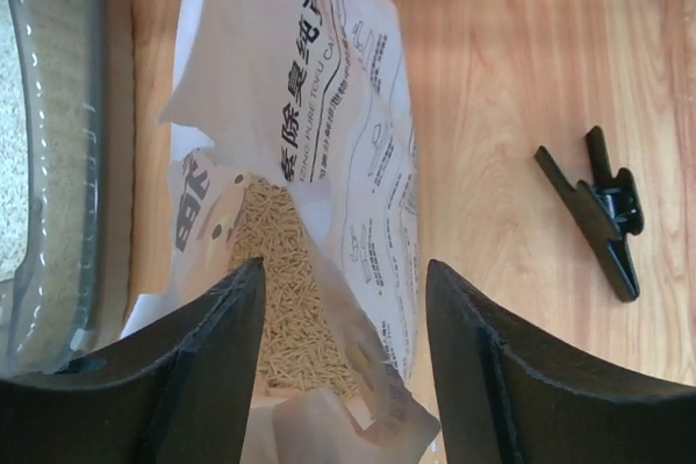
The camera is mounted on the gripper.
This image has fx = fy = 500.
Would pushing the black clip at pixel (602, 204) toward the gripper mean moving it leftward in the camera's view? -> yes
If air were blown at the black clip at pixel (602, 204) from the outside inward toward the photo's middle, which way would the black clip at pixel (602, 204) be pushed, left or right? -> left
